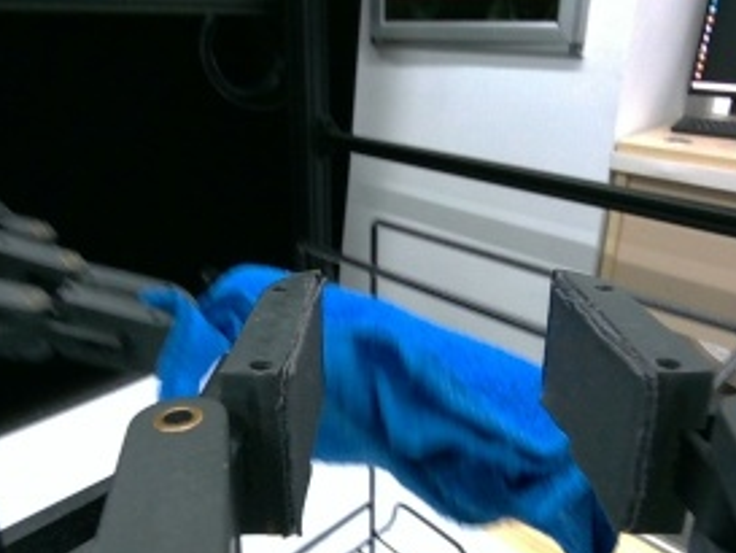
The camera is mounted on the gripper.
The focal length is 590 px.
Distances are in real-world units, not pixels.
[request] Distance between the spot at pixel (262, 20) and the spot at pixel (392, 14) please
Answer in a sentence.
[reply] The direct distance between the spot at pixel (262, 20) and the spot at pixel (392, 14) works out to 0.35 metres.
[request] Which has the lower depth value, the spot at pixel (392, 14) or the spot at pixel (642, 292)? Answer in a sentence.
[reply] Of the spot at pixel (392, 14) and the spot at pixel (642, 292), the shallower in depth is the spot at pixel (642, 292).
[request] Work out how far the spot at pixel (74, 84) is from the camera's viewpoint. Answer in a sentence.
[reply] Seen from the camera, the spot at pixel (74, 84) lies at a depth of 1.26 metres.
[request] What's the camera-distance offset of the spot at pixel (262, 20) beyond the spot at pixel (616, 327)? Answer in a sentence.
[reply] Seen from the camera, the spot at pixel (262, 20) lies further off than the spot at pixel (616, 327) by about 1.43 metres.
